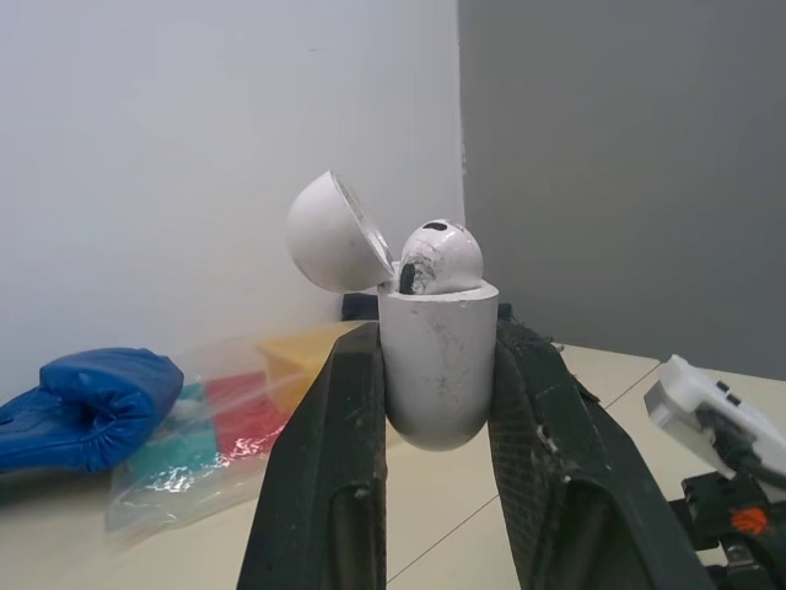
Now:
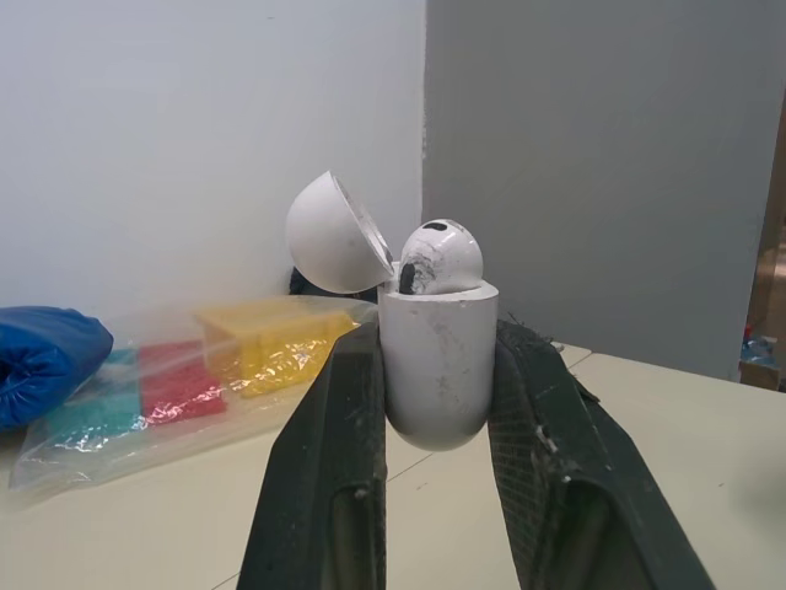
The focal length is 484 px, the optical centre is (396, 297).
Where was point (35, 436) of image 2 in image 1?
[123, 479]
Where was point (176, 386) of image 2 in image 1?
[254, 422]
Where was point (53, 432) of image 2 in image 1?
[140, 473]
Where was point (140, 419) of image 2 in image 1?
[221, 457]
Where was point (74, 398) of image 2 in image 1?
[155, 439]
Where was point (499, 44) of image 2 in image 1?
[532, 54]
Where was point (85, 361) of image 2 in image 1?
[162, 401]
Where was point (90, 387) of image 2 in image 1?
[168, 426]
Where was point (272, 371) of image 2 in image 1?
hidden
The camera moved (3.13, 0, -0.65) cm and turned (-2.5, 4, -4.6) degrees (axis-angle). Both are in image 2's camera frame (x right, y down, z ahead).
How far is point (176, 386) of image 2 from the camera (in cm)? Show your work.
In image 1: (254, 422)
Lens distortion: small
Without the rotation = (254, 422) rotated by (2.5, -4, 4.6) degrees = (209, 389)
Parallax in x = 209 - 176 = 33 px
Pixels from centre = 209 - 396 = -187 px
Depth = (focal length · move right - pixels from centre · move ahead) / parallax = (484 · 3.13 - (-187) · (-0.65)) / 33 = (1514.92 - 121.55) / 33 = 1393.37 / 33 = 42.2 cm
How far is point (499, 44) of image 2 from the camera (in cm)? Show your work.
In image 1: (532, 54)
Lens distortion: small
Without the rotation = (532, 54) rotated by (2.5, -4, 4.6) degrees = (519, 42)
Parallax in x = 519 - 499 = 20 px
Pixels from centre = 519 - 396 = 123 px
Depth = (focal length · move right - pixels from centre · move ahead) / parallax = (484 · 3.13 - 123 · (-0.65)) / 20 = (1514.92 - (-79.95)) / 20 = 1594.87 / 20 = 79.7 cm
